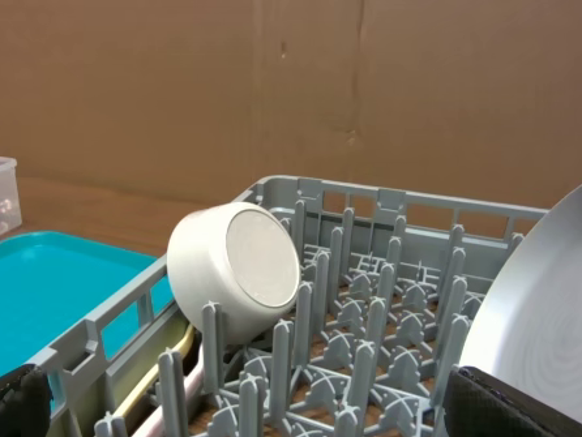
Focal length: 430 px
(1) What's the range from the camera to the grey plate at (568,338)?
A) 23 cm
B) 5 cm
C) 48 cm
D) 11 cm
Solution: A) 23 cm
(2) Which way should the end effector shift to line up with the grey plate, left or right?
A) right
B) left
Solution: A) right
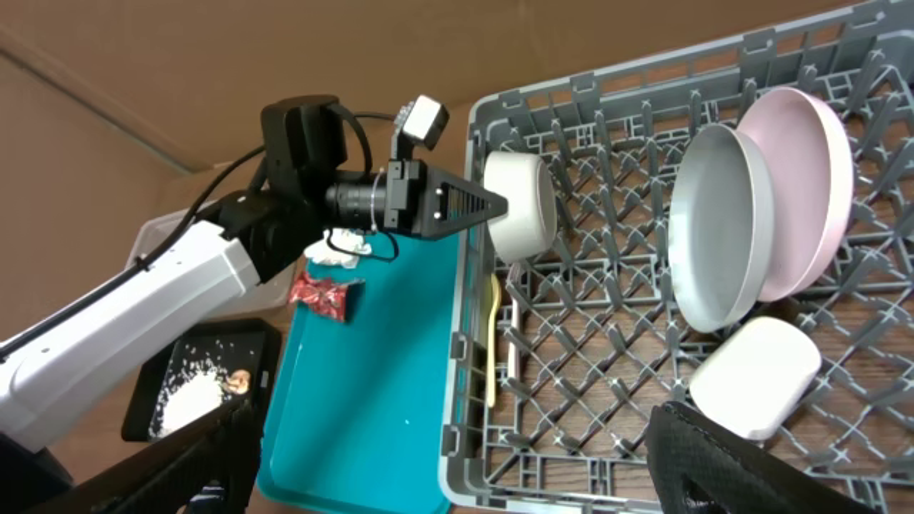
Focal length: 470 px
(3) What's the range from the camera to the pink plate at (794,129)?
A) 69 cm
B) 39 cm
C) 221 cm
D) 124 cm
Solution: B) 39 cm
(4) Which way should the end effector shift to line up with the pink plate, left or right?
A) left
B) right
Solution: B) right
